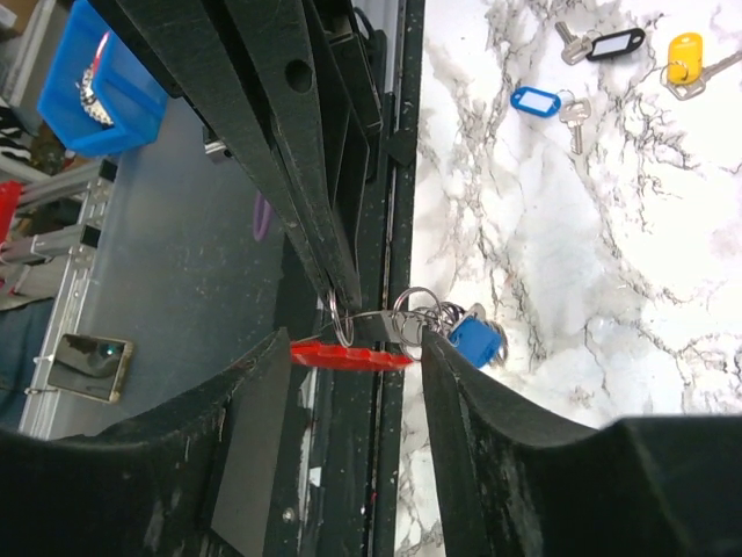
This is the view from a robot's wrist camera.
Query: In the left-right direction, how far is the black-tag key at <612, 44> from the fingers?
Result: Right 21.0 centimeters
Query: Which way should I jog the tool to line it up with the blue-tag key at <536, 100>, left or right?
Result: Right
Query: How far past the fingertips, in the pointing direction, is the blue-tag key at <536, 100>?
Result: 30.5 centimeters
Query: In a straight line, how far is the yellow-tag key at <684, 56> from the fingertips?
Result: 37.7 centimeters
